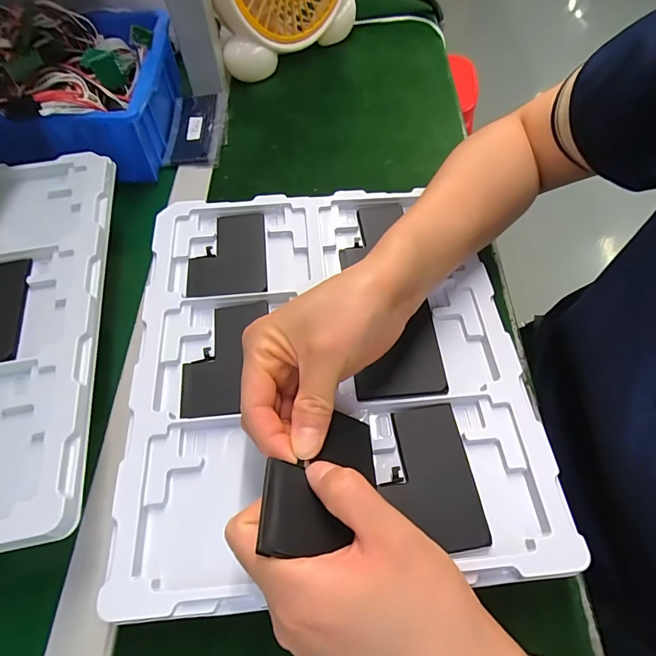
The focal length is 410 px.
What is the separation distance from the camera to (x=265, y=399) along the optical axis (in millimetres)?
225

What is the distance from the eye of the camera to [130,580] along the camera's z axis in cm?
23.5

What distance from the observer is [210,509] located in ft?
0.86

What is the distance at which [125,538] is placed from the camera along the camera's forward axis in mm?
248

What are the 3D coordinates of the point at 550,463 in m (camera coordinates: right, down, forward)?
(0.143, 0.087, 0.265)

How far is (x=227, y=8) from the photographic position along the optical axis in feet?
1.54

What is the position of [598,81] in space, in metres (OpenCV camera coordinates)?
(0.178, -0.162, 0.271)

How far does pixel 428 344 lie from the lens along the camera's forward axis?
1.004 feet

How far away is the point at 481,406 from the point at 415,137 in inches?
13.59

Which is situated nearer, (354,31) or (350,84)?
(350,84)

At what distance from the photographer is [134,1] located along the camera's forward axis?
48.0 centimetres

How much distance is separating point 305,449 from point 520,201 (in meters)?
0.27

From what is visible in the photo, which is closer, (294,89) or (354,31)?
(294,89)

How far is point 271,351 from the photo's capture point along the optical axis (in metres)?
0.23

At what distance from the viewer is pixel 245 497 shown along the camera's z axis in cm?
26.8

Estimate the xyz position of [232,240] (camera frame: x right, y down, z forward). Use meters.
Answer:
(-0.087, -0.080, 0.376)

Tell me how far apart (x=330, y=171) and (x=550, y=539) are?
39.4 centimetres

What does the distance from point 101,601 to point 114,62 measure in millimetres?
464

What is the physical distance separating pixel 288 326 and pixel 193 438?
11.7 centimetres

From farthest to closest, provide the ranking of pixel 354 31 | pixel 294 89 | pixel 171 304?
pixel 354 31
pixel 294 89
pixel 171 304

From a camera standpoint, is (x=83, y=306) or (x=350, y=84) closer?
(x=83, y=306)

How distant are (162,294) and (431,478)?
24.4 centimetres

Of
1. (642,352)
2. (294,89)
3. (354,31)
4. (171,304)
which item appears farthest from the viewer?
(354,31)
